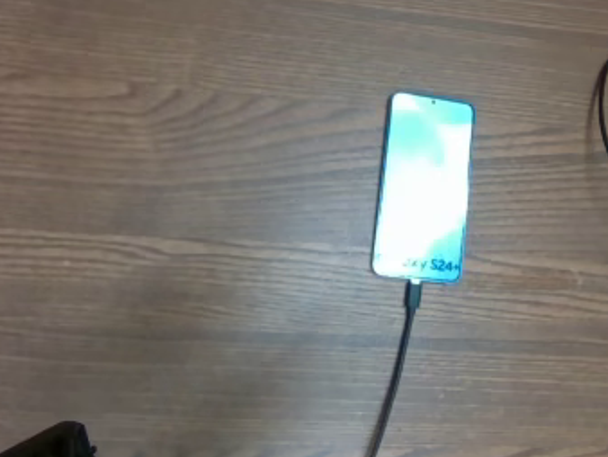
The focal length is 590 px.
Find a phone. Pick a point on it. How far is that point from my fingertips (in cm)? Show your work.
Where the fingertips would meet: at (371, 454), depth ≈ 9.5 cm
Phone: at (421, 213), depth ≈ 48.9 cm
Forward = object depth - fingertip depth = 48.9 - 9.5 = 39.4 cm
Right of the fingertips ≈ 3.8 cm
Down from the fingertips ≈ -6.3 cm
Straight-line distance = sqrt(forward^2 + right^2 + down^2) = sqrt(39.4^2 + 3.8^2 + (-6.3)^2) = 40.1 cm
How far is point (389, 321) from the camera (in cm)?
48.3
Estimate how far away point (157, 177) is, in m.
0.459
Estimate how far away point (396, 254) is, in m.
0.482
